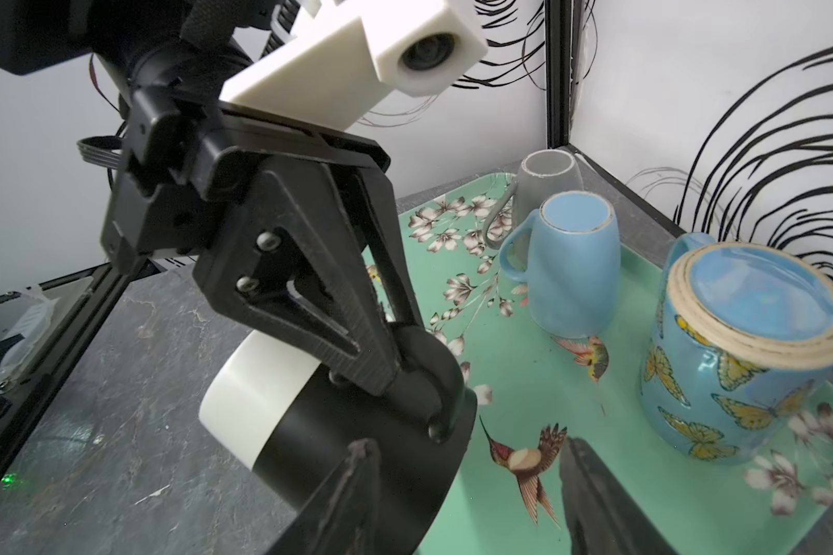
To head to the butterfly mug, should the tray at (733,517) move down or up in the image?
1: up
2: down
1
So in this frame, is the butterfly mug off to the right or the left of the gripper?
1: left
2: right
2
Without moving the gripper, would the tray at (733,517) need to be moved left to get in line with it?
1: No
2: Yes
2
